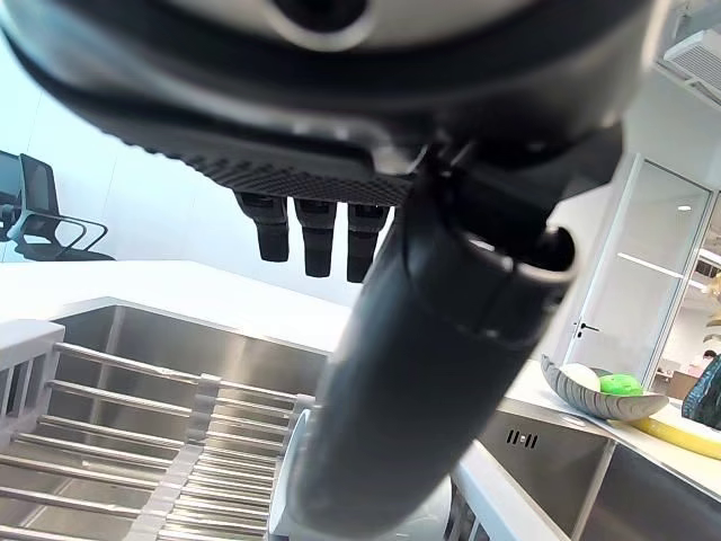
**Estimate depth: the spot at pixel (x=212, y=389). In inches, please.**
12.5 in

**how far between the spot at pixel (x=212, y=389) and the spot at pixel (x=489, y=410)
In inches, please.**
12.5 in

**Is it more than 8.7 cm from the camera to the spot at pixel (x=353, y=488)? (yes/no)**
no

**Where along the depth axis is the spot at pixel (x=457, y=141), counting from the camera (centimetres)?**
5.0 cm

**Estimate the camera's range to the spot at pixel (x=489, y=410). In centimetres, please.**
6.0 cm

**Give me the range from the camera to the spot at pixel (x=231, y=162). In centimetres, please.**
6.2 cm

